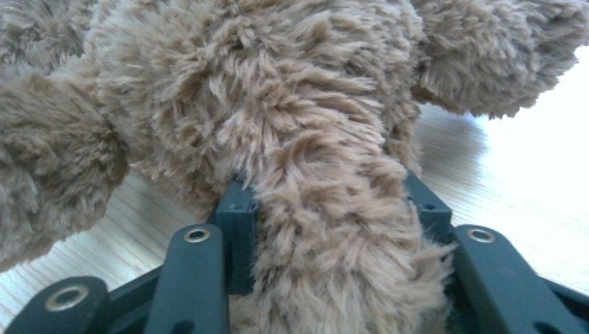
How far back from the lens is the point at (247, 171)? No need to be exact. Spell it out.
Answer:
Three inches.
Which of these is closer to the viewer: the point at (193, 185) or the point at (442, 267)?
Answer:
The point at (442, 267).
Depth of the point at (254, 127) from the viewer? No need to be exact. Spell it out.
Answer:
Three inches.
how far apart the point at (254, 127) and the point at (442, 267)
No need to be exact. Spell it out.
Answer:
Two inches.
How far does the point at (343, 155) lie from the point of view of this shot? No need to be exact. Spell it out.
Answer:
Three inches.
